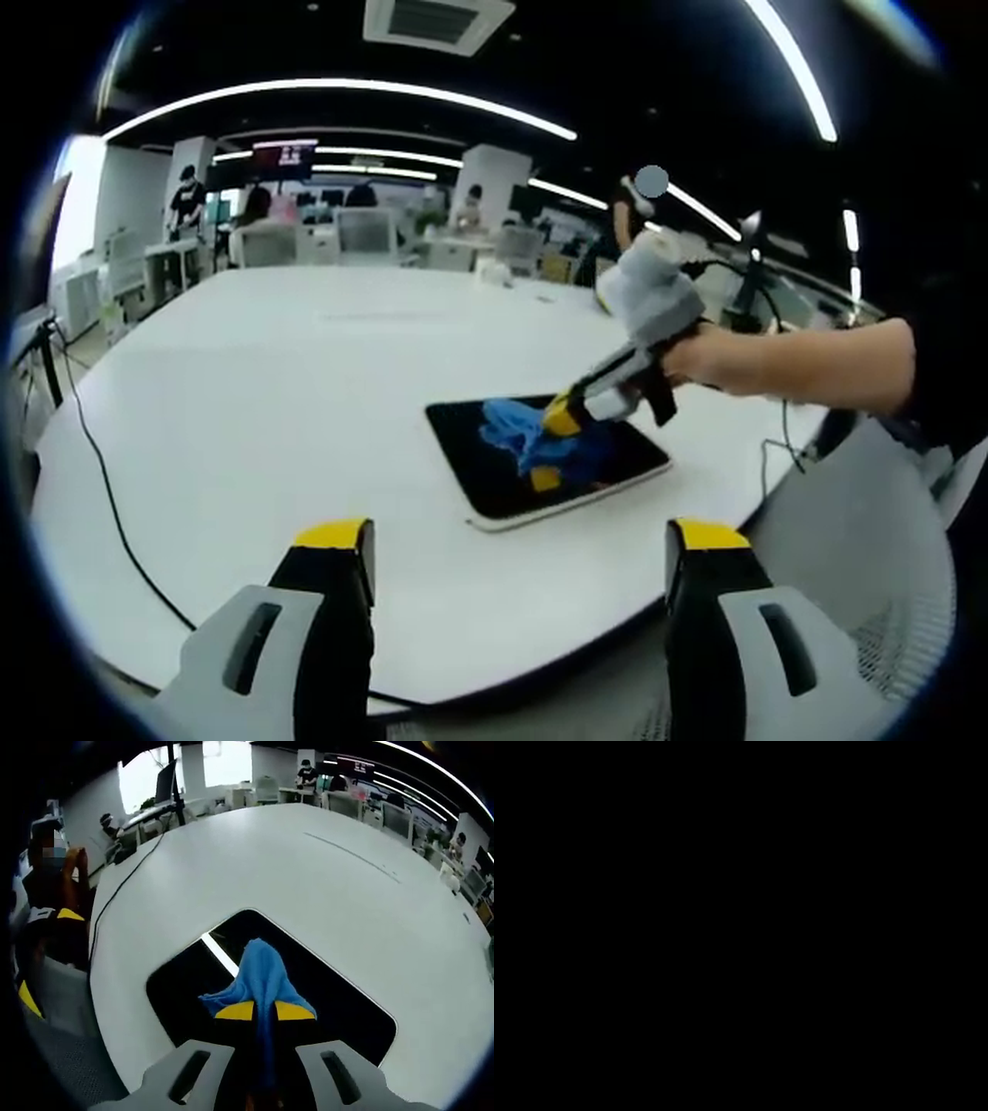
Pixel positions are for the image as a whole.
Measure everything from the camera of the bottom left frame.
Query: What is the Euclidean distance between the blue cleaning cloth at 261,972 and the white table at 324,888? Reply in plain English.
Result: Looks like 0.170m.
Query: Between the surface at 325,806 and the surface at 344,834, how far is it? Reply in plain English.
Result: About 1.544m.
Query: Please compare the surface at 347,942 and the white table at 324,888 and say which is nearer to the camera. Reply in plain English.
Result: The surface at 347,942, by the look of it.
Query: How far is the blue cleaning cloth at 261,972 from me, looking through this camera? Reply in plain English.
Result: I'd estimate 0.120m.
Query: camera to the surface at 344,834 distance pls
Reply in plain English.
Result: Looks like 0.408m.
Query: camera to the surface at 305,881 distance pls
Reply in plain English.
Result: 0.233m.
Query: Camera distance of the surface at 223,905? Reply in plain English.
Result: It's roughly 0.206m from the lens.
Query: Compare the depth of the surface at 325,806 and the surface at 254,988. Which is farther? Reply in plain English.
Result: Farther: the surface at 325,806
